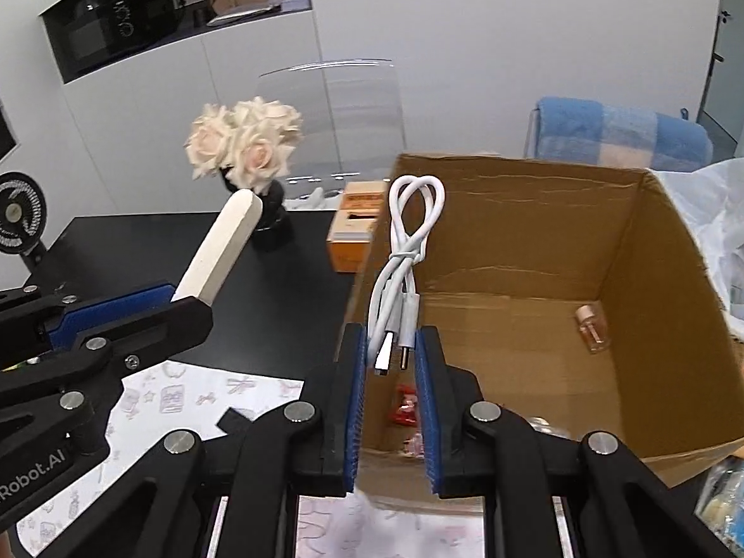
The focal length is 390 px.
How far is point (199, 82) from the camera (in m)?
1.247
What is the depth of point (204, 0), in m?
1.369
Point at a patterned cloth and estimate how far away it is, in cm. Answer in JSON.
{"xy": [582, 132], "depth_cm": 67.4}
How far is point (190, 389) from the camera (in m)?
0.437
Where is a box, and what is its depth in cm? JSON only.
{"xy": [351, 232], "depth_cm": 52.9}
